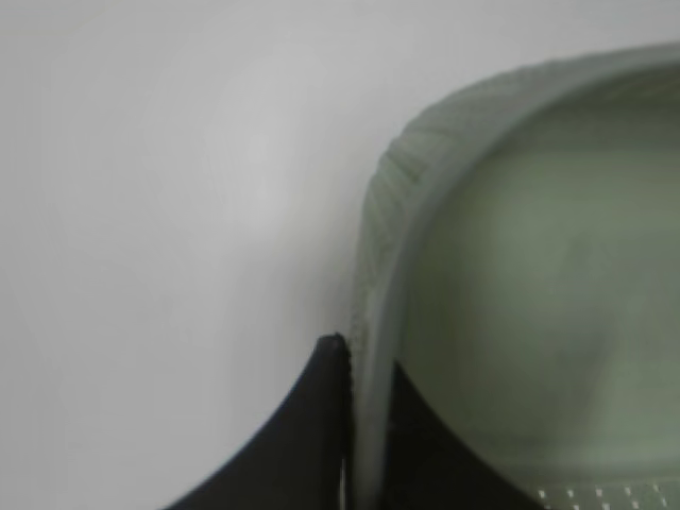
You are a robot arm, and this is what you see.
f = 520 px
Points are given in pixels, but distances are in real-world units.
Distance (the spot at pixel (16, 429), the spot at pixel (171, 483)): 9 centimeters
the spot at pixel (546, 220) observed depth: 18 centimeters
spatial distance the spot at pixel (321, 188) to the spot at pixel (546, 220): 12 centimeters
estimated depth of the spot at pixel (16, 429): 29 centimeters
